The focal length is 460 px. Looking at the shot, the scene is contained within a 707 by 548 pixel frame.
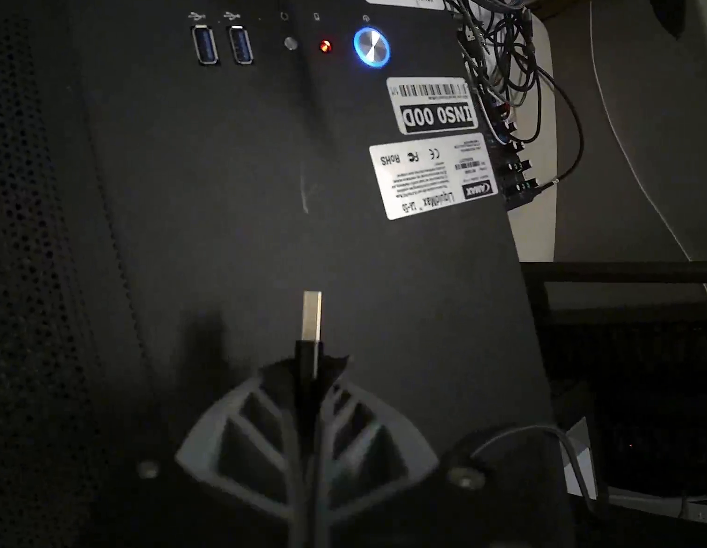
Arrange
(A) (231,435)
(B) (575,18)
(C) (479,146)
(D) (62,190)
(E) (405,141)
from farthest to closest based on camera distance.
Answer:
1. (B) (575,18)
2. (C) (479,146)
3. (E) (405,141)
4. (D) (62,190)
5. (A) (231,435)

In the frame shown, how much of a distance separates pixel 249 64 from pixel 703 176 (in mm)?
966

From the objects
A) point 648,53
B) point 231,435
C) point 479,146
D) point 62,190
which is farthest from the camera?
point 648,53

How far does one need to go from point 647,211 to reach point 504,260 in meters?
0.878

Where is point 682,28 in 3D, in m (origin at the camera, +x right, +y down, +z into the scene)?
(0.138, -0.100, 0.168)

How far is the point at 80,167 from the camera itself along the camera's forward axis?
11.9cm

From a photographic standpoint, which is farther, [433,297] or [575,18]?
[575,18]

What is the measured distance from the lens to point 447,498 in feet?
0.235

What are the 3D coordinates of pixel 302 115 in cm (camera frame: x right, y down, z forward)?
(-1.8, -5.9, 16.2)

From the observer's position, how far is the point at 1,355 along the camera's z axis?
4.14 inches

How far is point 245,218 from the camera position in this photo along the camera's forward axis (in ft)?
0.482

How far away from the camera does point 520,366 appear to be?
0.215 m

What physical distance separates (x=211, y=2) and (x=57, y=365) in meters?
0.130

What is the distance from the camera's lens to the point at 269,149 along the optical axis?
0.505 feet

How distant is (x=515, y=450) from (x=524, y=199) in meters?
0.429

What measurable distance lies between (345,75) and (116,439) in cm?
15.2

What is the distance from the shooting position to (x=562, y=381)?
3.069ft

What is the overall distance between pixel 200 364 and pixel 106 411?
3.0 centimetres

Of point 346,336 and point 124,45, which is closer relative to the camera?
point 124,45

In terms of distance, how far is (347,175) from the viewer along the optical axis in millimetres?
171

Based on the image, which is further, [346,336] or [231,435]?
[346,336]

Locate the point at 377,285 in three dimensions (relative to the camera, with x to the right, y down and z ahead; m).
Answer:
(0.010, 0.004, 0.174)

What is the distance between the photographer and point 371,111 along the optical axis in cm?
18.0
